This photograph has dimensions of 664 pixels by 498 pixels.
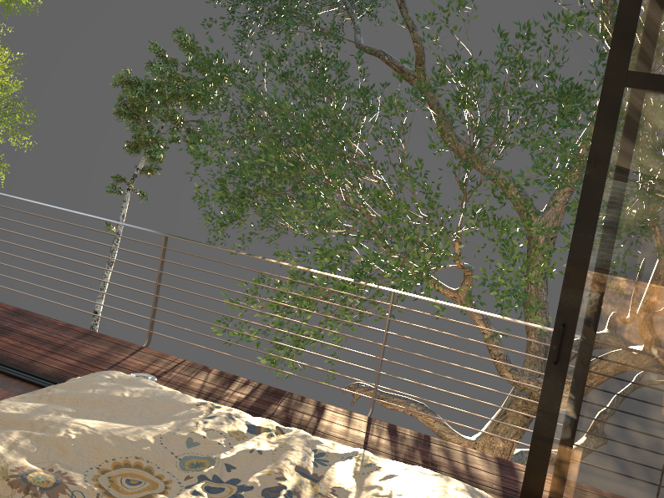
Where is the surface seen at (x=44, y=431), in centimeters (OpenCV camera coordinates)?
(-80, 51, 217)

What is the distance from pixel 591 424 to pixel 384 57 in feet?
31.6

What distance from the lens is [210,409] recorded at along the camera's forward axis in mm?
2554

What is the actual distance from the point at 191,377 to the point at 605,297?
2.68 meters

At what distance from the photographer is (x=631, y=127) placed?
2.83 m

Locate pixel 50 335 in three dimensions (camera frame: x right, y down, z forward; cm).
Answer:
(-182, 56, 502)

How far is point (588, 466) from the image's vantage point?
296 centimetres

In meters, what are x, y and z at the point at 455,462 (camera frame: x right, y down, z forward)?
(0.66, 1.14, 3.96)

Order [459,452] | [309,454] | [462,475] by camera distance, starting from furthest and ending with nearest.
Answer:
[459,452]
[462,475]
[309,454]

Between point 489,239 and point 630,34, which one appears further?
point 489,239

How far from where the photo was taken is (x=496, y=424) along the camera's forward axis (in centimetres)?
1183

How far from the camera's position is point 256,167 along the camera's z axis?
992cm

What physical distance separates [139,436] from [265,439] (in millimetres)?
388

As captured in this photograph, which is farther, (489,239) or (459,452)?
(489,239)

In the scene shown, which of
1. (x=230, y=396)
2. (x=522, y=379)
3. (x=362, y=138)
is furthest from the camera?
(x=522, y=379)

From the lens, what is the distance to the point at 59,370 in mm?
4401

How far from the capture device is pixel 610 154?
2.86m

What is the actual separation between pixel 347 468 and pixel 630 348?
1.31 metres

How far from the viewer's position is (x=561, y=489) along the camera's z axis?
3.01m

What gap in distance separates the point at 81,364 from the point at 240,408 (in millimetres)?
1032

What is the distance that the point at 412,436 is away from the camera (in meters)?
4.24

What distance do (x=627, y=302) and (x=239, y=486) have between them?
1687 millimetres

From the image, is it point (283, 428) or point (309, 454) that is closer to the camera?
point (309, 454)
